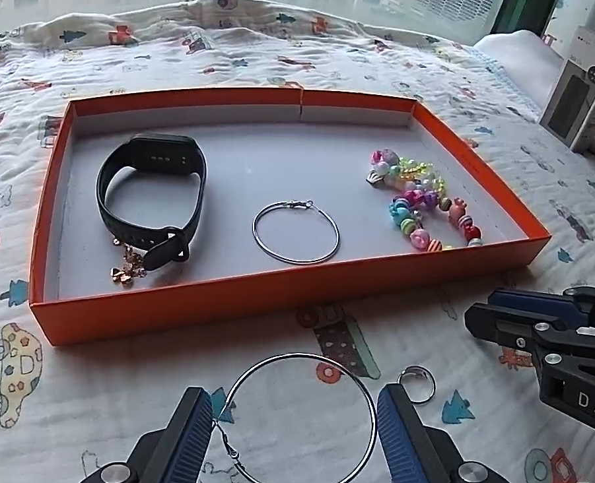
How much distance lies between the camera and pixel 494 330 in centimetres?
18.0

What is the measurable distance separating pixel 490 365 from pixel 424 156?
0.203 metres

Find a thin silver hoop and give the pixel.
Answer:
[296,232]

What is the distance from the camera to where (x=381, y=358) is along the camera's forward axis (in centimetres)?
18.1

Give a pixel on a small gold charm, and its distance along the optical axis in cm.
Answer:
[128, 270], 18.7 cm

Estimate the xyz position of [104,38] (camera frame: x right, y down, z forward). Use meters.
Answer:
(-0.227, -0.249, 0.402)

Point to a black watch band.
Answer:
[153,189]

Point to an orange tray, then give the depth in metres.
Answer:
[162,305], 0.156 metres

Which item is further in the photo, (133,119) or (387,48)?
(387,48)

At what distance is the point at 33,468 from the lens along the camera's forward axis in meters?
0.112

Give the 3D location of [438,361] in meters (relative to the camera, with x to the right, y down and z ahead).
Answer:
(0.070, 0.058, 0.185)

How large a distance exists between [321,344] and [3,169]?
0.247m

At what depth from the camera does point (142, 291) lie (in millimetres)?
146

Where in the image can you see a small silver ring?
[417, 383]

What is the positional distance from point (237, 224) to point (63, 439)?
0.477ft

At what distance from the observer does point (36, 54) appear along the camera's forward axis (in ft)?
1.192

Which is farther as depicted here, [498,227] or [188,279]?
[498,227]

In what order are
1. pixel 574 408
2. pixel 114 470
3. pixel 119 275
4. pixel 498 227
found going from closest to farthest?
1. pixel 114 470
2. pixel 574 408
3. pixel 119 275
4. pixel 498 227

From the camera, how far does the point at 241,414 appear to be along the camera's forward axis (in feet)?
0.490

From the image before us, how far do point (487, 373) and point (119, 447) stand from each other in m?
0.176

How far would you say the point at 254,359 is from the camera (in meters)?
0.169

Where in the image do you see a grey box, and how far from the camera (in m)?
(582, 93), 0.438 m

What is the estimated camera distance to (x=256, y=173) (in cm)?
26.7
